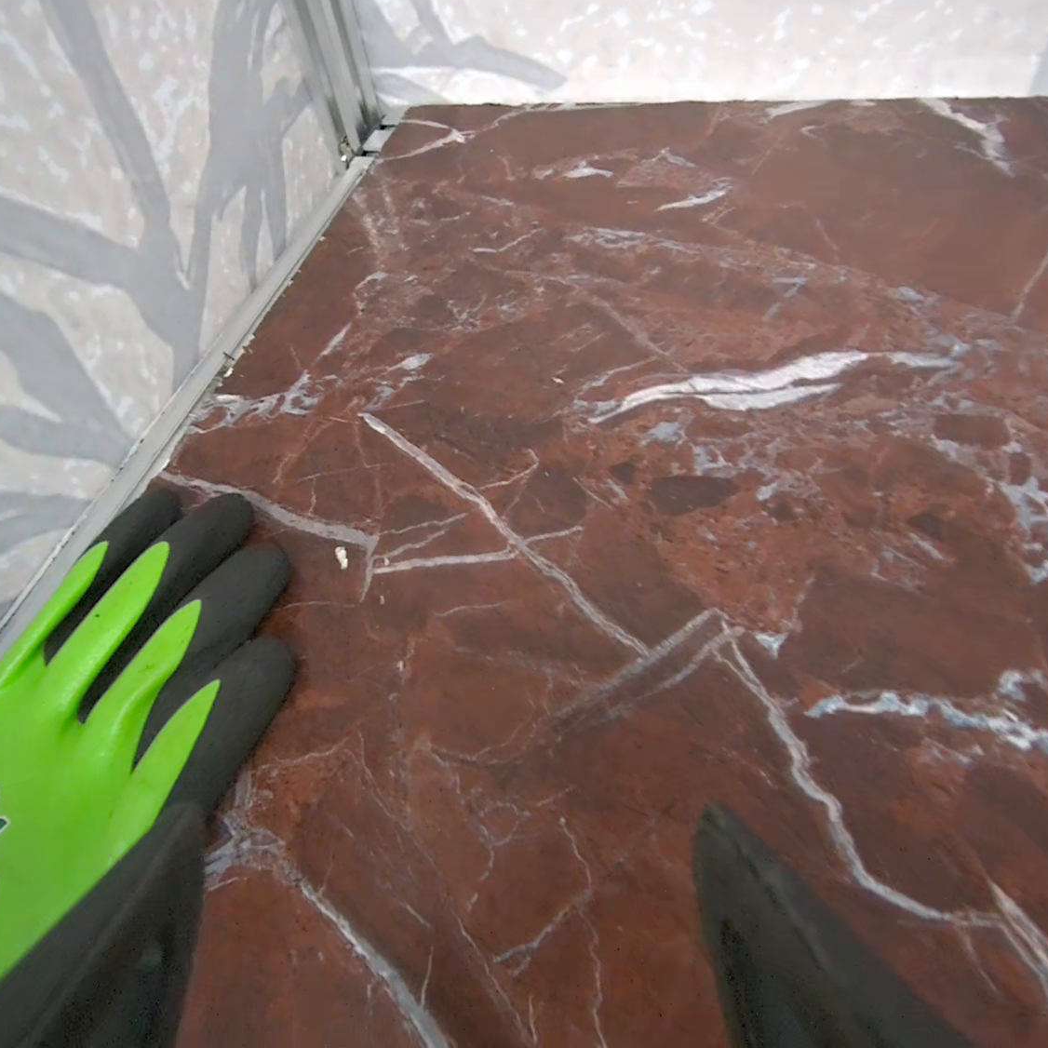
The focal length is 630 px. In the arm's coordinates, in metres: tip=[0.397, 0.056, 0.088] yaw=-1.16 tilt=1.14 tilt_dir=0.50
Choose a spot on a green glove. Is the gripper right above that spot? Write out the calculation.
Green glove: pixel (20, 755)
Spot straight below the gripper: (505, 906)
Error right in the picture ≈ -0.137 m
Error up in the picture ≈ 0.036 m
Picture right, in the arm's axes = (cos(yaw), sin(yaw)) = (cos(-1.16), sin(-1.16)) = (0.399, -0.917)
Picture up, in the arm's axes = (-sin(yaw), cos(yaw)) = (0.917, 0.399)
Move = error right · picture right + error up · picture up = -0.137 · (0.399, -0.917) + 0.036 · (0.917, 0.399) = (-0.022, 0.140) m
Goal = tip + move = (0.397, 0.056) + (-0.022, 0.140) = (0.375, 0.196) m
Distance to move = √((-0.022)² + 0.140²) = 0.142 m
Lined up (within 0.02 m)? 0.142 ≥ 0.02, so no
